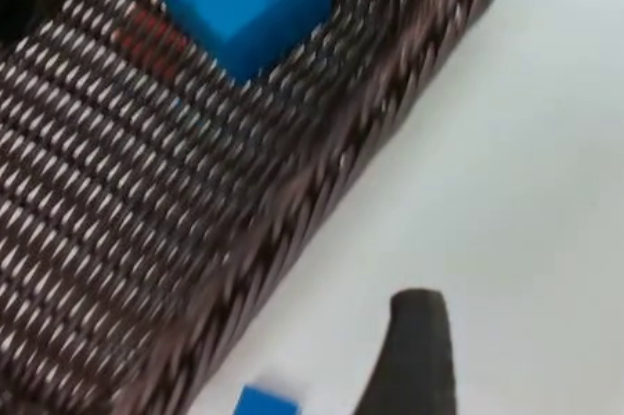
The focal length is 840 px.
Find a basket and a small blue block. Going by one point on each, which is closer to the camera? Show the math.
Basket: at (116, 199), depth ≈ 45.4 cm
Small blue block: at (259, 408), depth ≈ 40.4 cm
Depths: 40.4 < 45.4
Closer: small blue block
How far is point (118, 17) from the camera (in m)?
0.500
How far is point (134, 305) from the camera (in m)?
0.430
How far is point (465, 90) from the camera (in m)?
0.510
